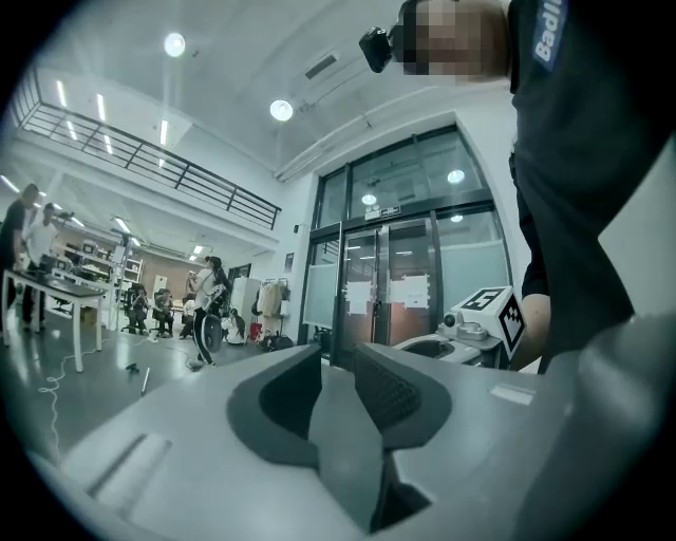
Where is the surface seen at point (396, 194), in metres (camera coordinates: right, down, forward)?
(1.088, -1.337, 2.681)

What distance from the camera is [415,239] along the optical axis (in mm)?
2191

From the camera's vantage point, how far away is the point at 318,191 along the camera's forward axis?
3.923m

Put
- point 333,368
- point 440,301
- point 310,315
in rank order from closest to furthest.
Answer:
point 440,301, point 333,368, point 310,315

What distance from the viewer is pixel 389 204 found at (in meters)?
2.736

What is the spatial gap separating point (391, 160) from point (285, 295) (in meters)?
3.562

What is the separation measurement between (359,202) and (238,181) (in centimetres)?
309.9

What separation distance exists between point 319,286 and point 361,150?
320.7cm

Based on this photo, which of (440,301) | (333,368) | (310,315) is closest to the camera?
(440,301)

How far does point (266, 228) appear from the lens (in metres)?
3.711

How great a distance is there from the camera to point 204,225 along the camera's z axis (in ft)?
8.646

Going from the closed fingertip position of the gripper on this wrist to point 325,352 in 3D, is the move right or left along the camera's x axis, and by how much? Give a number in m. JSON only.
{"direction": "left", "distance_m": 0.223}

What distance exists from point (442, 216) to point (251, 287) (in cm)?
426.9

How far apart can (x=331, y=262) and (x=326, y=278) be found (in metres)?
0.339

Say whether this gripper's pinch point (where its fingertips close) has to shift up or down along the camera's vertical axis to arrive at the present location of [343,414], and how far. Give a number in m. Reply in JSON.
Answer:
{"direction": "down", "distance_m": 1.357}

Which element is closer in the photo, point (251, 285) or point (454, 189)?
point (454, 189)

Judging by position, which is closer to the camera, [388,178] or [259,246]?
[388,178]

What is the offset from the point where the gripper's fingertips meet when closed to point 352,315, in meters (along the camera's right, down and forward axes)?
(0.239, 0.740, 2.455)

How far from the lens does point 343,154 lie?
3.299 metres

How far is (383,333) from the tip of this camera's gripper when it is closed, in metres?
2.346

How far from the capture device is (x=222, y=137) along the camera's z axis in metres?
2.873

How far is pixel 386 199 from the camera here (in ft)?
9.179

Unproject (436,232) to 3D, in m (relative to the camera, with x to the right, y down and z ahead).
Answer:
(1.391, -0.485, 1.996)

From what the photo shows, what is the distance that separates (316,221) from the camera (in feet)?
12.355

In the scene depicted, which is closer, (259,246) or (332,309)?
(332,309)

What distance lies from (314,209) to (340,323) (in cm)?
272.5

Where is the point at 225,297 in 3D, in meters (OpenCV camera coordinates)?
(-1.330, 0.357, 1.656)
